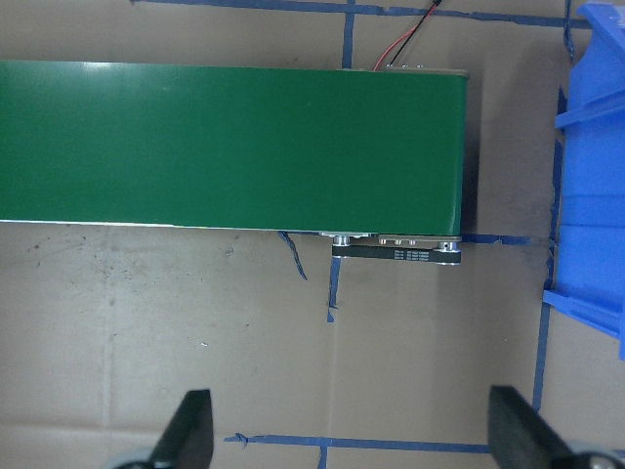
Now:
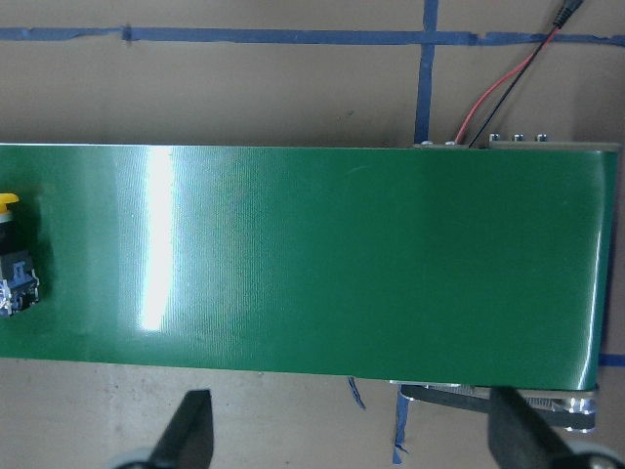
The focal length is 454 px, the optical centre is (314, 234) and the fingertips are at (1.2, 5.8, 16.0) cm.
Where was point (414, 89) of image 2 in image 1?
[340, 43]
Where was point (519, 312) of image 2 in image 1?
[406, 179]
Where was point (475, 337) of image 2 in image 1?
[376, 199]
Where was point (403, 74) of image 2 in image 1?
[333, 33]
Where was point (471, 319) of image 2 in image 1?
[373, 185]
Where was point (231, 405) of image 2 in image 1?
[205, 280]
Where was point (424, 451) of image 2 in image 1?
[351, 311]
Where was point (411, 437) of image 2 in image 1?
[341, 300]
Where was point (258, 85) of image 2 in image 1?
[228, 35]
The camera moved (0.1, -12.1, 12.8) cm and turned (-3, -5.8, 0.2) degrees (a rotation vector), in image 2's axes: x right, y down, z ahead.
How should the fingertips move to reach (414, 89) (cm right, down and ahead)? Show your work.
Same point in image 1: (340, 43)
Lens distortion: small
Without the rotation = (340, 43) rotated by (3, 5.8, -0.2) degrees = (387, 12)
Disparity in y = 12 − 89 = -77 px
Pixels from centre = 12 − 234 = -222 px
Depth = (focal length × move down − pixels from centre × move ahead) ÷ disparity = (454 × (-12.1) − (-222) × 12.8) ÷ (-77) = (-5493.4 − (-2841.6)) ÷ (-77) = -2651.8 ÷ (-77) = 34.4 cm
Right of the camera = (x − centre x) × depth ÷ focal length = (414 − 314) × 34.4 ÷ 454 = 7.6 cm
Down from the camera = (y − centre y) × depth ÷ focal length = (89 − 234) × 34.4 ÷ 454 = -11.0 cm
Offset = (right, down, depth) − fingertips = (7.6, -11.0, 34.4) − (1.2, 5.8, 16.0) = (6.4, -16.8, 18.4) cm
If I closed now, would that point be between the fingertips? no
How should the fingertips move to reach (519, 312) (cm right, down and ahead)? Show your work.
Same point in image 1: (406, 179)
Lens distortion: small
Without the rotation = (406, 179) rotated by (3, 5.8, -0.2) degrees = (456, 152)
Disparity in y = 152 − 312 = -160 px
Pixels from centre = 152 − 234 = -82 px
Depth = (focal length × move down − pixels from centre × move ahead) ÷ disparity = (454 × (-12.1) − (-82) × 12.8) ÷ (-160) = (-5493.4 − (-1049.6)) ÷ (-160) = -4443.8 ÷ (-160) = 27.8 cm
Right of the camera = (x − centre x) × depth ÷ focal length = (519 − 314) × 27.8 ÷ 454 = 12.6 cm
Down from the camera = (y − centre y) × depth ÷ focal length = (312 − 234) × 27.8 ÷ 454 = 4.8 cm
Offset = (right, down, depth) − fingertips = (12.6, 4.8, 27.8) − (1.2, 5.8, 16.0) = (11.4, -1.0, 11.8) cm
If I closed now, would that point be between the fingertips? no
